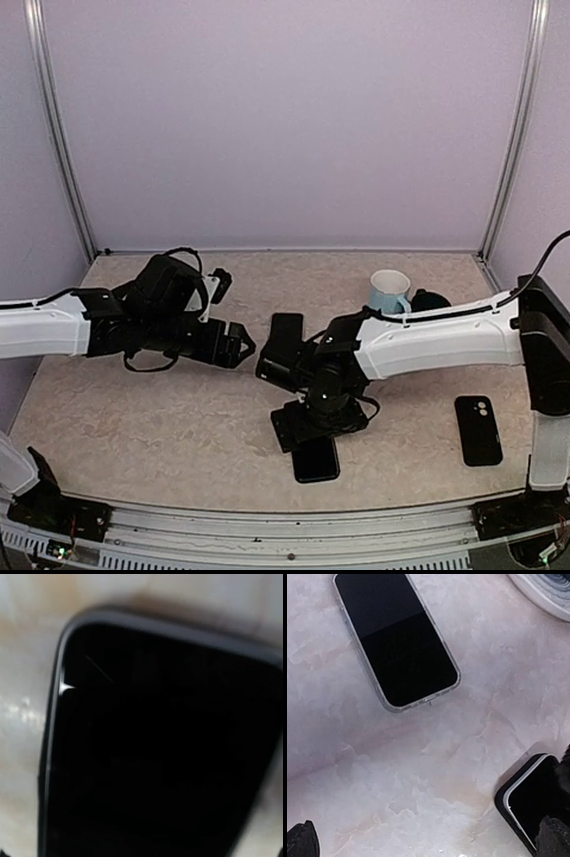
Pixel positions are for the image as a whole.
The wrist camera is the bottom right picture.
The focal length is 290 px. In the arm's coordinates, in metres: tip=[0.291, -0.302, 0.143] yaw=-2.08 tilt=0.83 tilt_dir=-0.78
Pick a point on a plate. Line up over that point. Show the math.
Plate: pixel (554, 592)
Where the gripper would land: (379, 814)
Error right in the picture ≈ 0.216 m
Error up in the picture ≈ 0.250 m
Picture right, in the arm's axes = (cos(yaw), sin(yaw)) = (cos(-2.08), sin(-2.08)) = (-0.487, -0.873)
Picture up, in the arm's axes = (-sin(yaw), cos(yaw)) = (0.873, -0.487)
Move = error right × picture right + error up × picture up = 0.216 × (-0.487, -0.873) + 0.250 × (0.873, -0.487) = (0.113, -0.310) m
New position = tip + move = (0.291, -0.302) + (0.113, -0.310) = (0.404, -0.612) m
Distance to move = √(0.113² + (-0.310)²) = 0.330 m
Lined up already (within 0.02 m)? 0.330 ≥ 0.02, so no
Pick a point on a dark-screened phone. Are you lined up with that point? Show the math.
Dark-screened phone: pixel (396, 633)
Where the gripper would land: (379, 814)
Error right in the picture ≈ 0.011 m
Error up in the picture ≈ 0.154 m
Picture right, in the arm's axes = (cos(yaw), sin(yaw)) = (cos(-2.08), sin(-2.08)) = (-0.487, -0.873)
Picture up, in the arm's axes = (-sin(yaw), cos(yaw)) = (0.873, -0.487)
Move = error right × picture right + error up × picture up = 0.011 × (-0.487, -0.873) + 0.154 × (0.873, -0.487) = (0.129, -0.085) m
New position = tip + move = (0.291, -0.302) + (0.129, -0.085) = (0.420, -0.387) m
Distance to move = √(0.129² + (-0.085)²) = 0.154 m
Lined up (within 0.02 m)? 0.154 ≥ 0.02, so no
